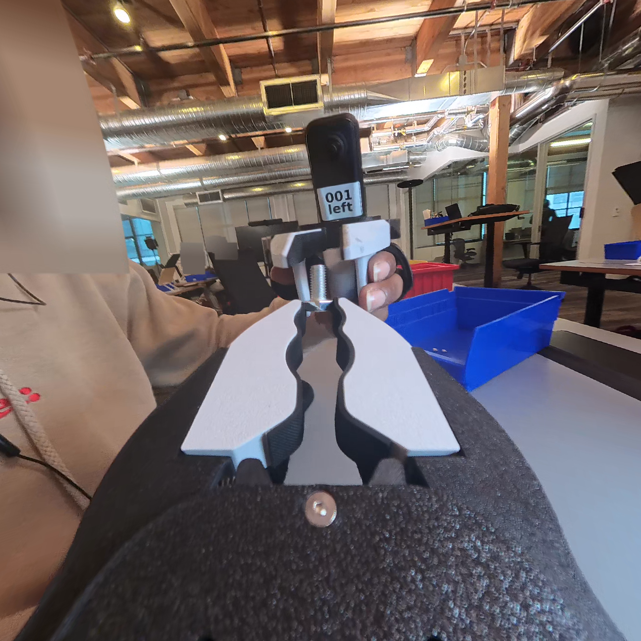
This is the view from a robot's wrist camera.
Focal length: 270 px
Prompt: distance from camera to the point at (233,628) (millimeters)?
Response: 37 millimetres.

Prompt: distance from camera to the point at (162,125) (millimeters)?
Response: 3264 millimetres.

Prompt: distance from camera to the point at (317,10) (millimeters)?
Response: 2594 millimetres.

